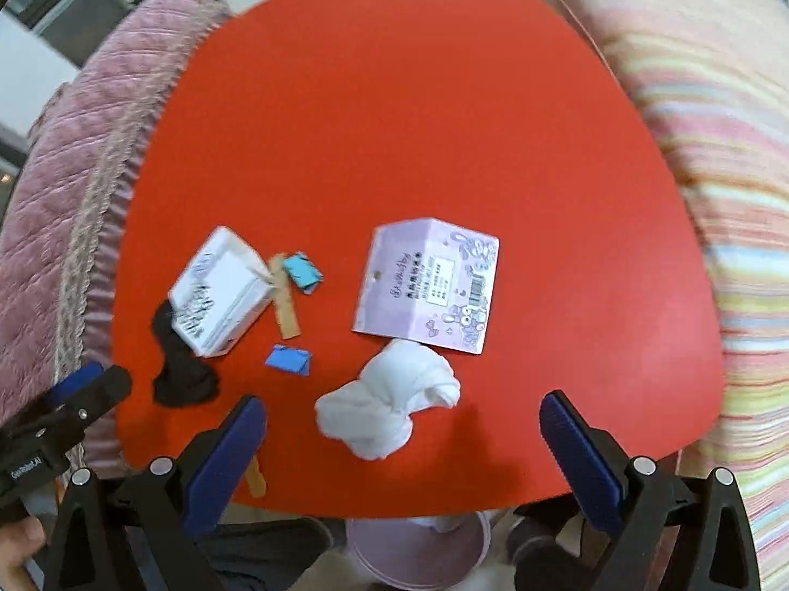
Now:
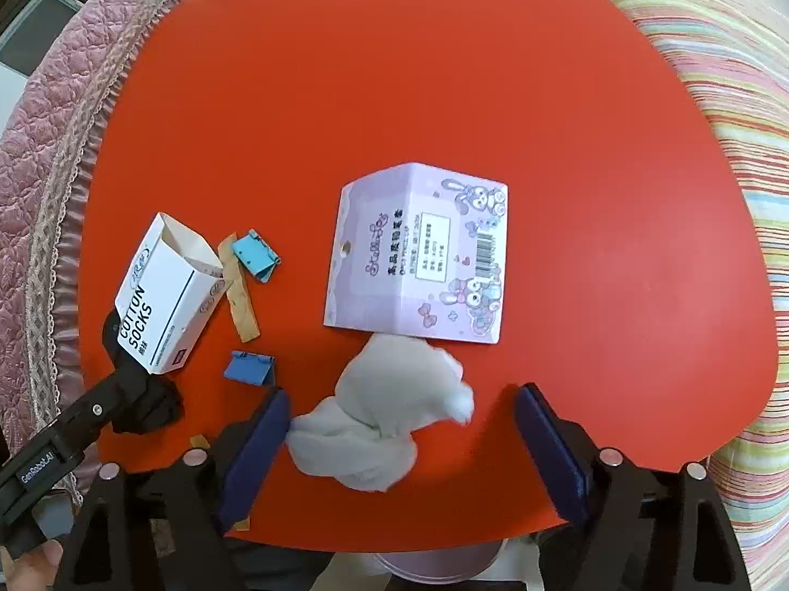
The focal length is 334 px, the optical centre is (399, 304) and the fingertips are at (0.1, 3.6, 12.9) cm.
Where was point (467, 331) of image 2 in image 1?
[458, 343]
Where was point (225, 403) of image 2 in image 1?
[260, 387]
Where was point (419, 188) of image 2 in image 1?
[434, 237]
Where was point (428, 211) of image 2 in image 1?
[439, 255]
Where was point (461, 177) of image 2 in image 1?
[465, 231]
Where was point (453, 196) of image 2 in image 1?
[458, 245]
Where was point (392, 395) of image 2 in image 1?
[402, 383]
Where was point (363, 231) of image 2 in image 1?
[391, 264]
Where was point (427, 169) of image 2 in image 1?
[441, 224]
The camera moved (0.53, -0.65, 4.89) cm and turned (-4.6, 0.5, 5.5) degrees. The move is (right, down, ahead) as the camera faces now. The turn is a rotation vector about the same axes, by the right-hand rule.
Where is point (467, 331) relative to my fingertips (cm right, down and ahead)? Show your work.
Match in image 1: (458, 343)
Lens distortion: small
With the camera's turn undone = (458, 343) rotated by (4.6, -0.5, -5.5) degrees = (457, 310)
Disparity in y = 310 − 331 = -21 px
Pixels from centre = 310 − 304 = 6 px
Depth = (focal length × move down − pixels from centre × move ahead) / disparity = (334 × (-0.65) − 6 × 4.89) / (-21) = (-217.1 − 29.34) / (-21) = -246.44 / (-21) = 11.7 cm
Right of the camera = (x − centre x) × depth / focal length = (467 − 399) × 11.7 / 334 = 2.4 cm
Down from the camera = (y − centre y) × depth / focal length = (331 − 304) × 11.7 / 334 = 0.9 cm
Offset = (right, down, depth) − fingertips = (2.4, 0.9, 11.7) − (0.1, 3.6, 12.9) = (2.3, -2.7, -1.2) cm
If I closed now, would that point be between the fingertips? no
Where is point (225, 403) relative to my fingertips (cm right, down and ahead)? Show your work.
Match in image 1: (260, 387)
Lens distortion: too large to triangulate
Depth by eye ≈ 15.4 cm
Right of the camera ≈ -9.2 cm
Down from the camera ≈ 5.3 cm
Offset = (right, down, depth) − fingertips = (-9.2, 5.3, 15.4) − (0.1, 3.6, 12.9) = (-9.3, 1.7, 2.5) cm
If I closed now, would that point be between the fingertips? no
